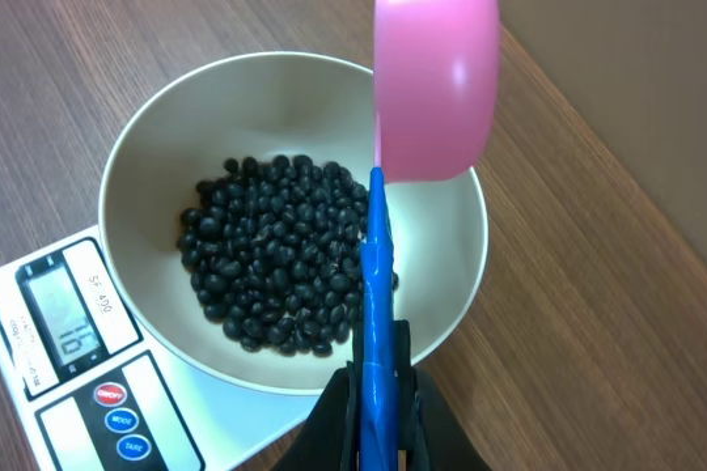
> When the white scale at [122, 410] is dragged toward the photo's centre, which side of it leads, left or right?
right
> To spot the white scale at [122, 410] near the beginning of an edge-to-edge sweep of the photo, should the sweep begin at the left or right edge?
left
